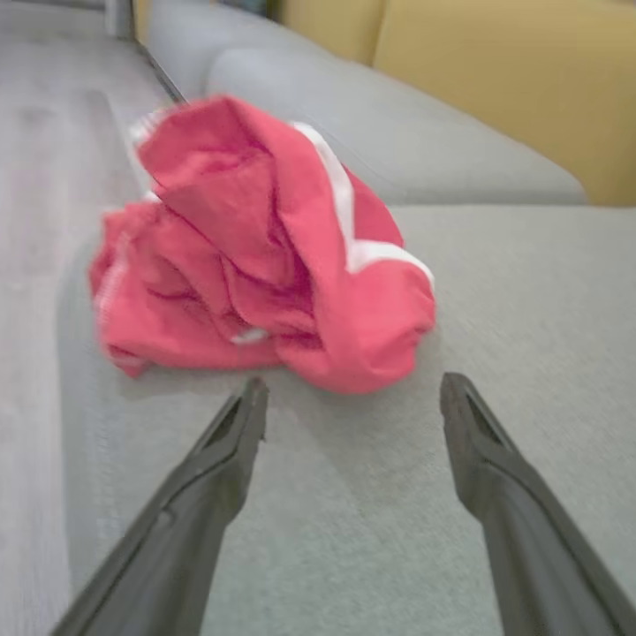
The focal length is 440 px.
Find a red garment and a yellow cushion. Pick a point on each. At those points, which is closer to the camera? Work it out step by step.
Red garment: pixel (254, 272), depth: about 24.5 cm
Yellow cushion: pixel (608, 80), depth: about 98.6 cm
Compare the depths: 24.5 < 98.6
Answer: red garment
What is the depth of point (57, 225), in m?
1.07
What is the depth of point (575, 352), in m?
0.37
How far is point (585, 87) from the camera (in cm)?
103.2
